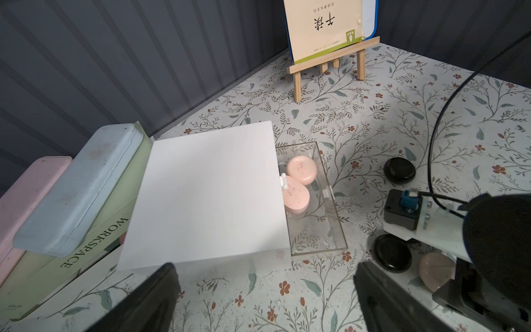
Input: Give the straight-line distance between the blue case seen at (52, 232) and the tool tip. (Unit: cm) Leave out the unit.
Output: 29.9
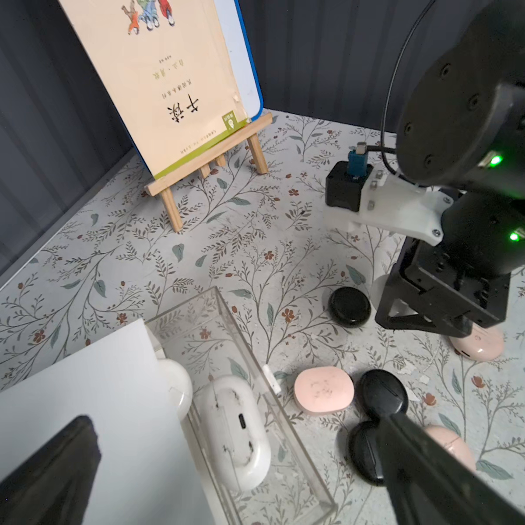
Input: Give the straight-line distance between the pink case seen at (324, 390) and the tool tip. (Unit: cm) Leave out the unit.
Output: 22.1
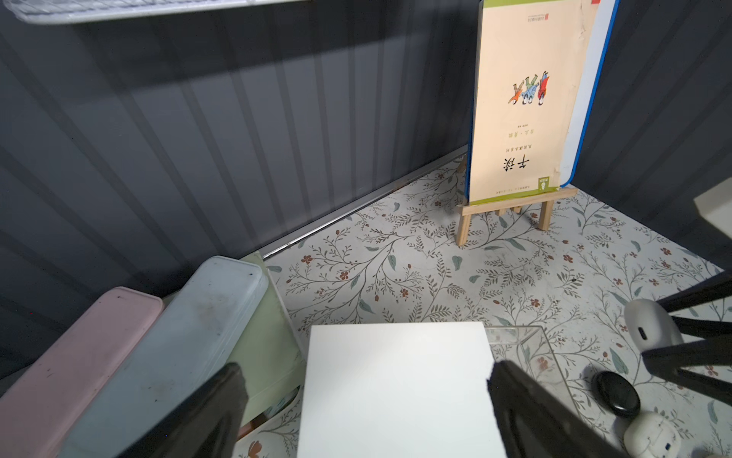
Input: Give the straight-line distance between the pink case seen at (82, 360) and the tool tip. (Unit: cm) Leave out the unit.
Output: 32.9
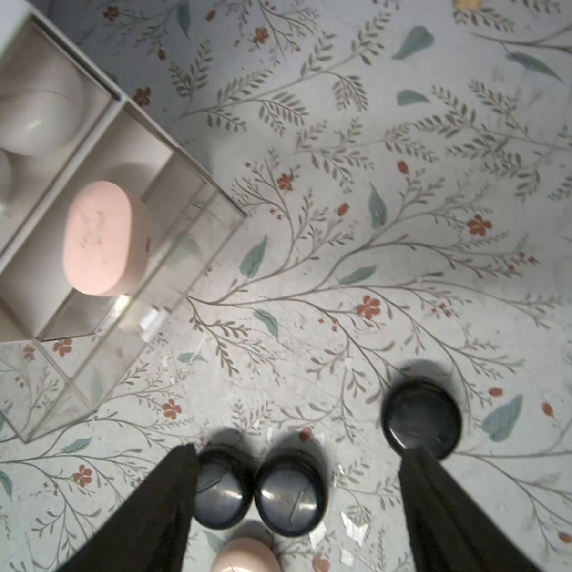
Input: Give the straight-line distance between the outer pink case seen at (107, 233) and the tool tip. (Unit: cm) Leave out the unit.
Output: 15.0
